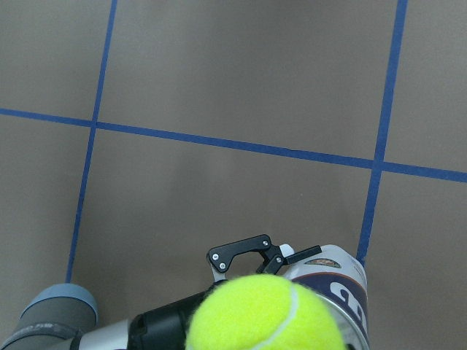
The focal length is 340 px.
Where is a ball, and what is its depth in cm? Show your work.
Pixel: (255, 311)
Endpoints: (195, 312), (328, 312)
Size in pixels = 328 - 195 = 133 px
Real size: about 6.4 cm
Distance = focal length * real size / size in pixels = 340 * 6.4 / 133 = 16.4 cm
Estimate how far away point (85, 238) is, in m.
0.507
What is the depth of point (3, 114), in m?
0.583
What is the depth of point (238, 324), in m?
0.146
